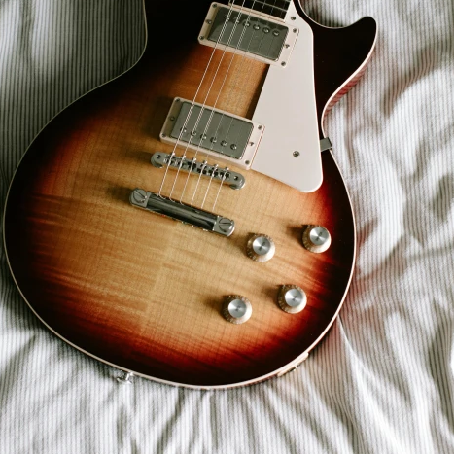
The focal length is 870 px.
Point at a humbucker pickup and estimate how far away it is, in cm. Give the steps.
Location: (249, 33)
Opposite edges: (204, 22), (294, 43)
Size in pixels = √((294 − 204)² + (43 − 22)²) = 92 px
True size ≈ 8.9 cm
Distance from the camera = focal length × true size / size in pixels = 870 × 8.9 / 92 = 84.2 cm
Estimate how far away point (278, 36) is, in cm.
84.0
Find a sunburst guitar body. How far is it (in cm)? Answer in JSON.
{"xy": [160, 256], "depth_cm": 76.1}
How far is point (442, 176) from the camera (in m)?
0.860
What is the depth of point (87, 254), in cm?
76.1
